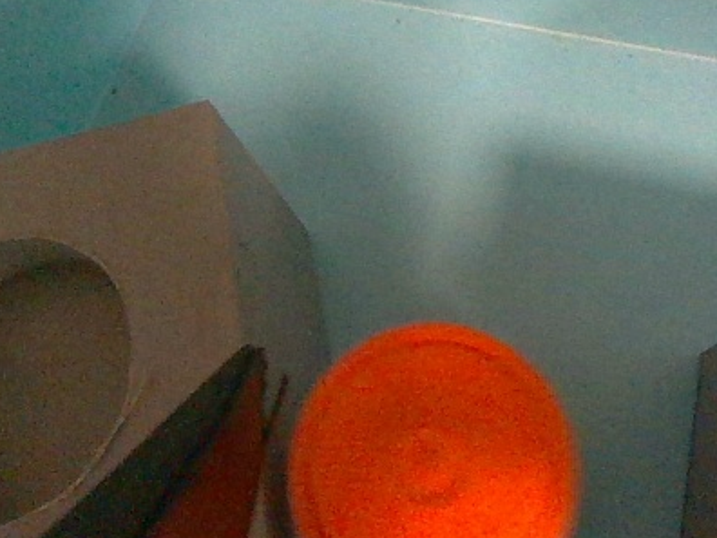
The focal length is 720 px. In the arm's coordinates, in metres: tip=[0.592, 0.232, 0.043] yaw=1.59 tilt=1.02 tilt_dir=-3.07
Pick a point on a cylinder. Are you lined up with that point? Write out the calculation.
Cylinder: pixel (431, 461)
Spot straight below the gripper: (483, 381)
Gap right in the picture ~ -0.008 m
Gap up in the picture ~ -0.012 m
Picture right, in the arm's axes = (cos(yaw), sin(yaw)) = (cos(1.59), sin(1.59)) = (-0.019, 1.000)
Picture up, in the arm's axes = (-sin(yaw), cos(yaw)) = (-1.000, -0.019)
Move = gap right * picture right + gap up * picture up = -0.008 * (-0.019, 1.000) + (-0.012) * (-1.000, -0.019) = (0.012, -0.008) m
New position = tip + move = (0.592, 0.232) + (0.012, -0.008) = (0.604, 0.224) m
Length of the move = sqrt(0.012**2 + (-0.008)**2) = 0.014 m
Lined up (within 0.02 m)? 0.014 < 0.02, so yes
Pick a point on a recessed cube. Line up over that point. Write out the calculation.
Recessed cube: pixel (31, 328)
Spot straight below the gripper: (483, 381)
Gap right in the picture ~ -0.086 m
Gap up in the picture ~ 0.013 m
Picture right, in the arm's axes = (cos(yaw), sin(yaw)) = (cos(1.59), sin(1.59)) = (-0.019, 1.000)
Picture up, in the arm's axes = (-sin(yaw), cos(yaw)) = (-1.000, -0.019)
Move = gap right * picture right + gap up * picture up = -0.086 * (-0.019, 1.000) + 0.013 * (-1.000, -0.019) = (-0.011, -0.086) m
New position = tip + move = (0.592, 0.232) + (-0.011, -0.086) = (0.581, 0.146) m
Length of the move = sqrt((-0.011)**2 + (-0.086)**2) = 0.087 m
Lined up before the move (within 0.02 m)? 0.087 >= 0.02, so no
